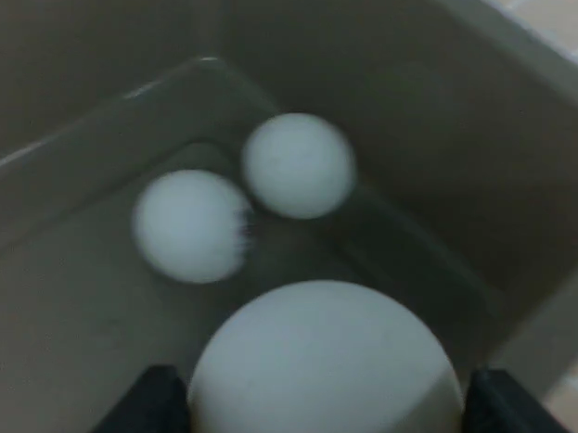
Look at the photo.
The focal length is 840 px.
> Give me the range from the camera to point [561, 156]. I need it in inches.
10.9 in, roughly.
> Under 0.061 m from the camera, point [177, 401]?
No.
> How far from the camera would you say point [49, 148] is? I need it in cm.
Roughly 33.5 cm.
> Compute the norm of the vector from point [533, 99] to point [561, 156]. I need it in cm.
Looks like 2.2 cm.
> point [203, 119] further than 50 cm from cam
No.
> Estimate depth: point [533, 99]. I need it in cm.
About 27.2 cm.
